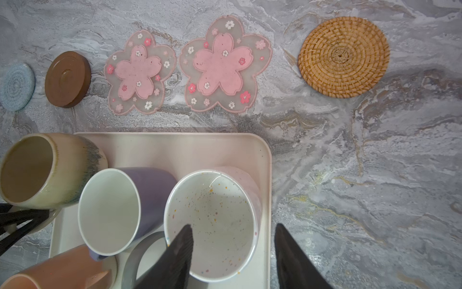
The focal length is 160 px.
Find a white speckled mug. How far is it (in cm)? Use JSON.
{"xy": [214, 201], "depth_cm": 23.4}
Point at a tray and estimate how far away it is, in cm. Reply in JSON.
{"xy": [182, 154], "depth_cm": 26.0}
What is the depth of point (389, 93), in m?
0.206
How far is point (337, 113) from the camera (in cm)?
21.7
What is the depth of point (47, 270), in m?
0.187
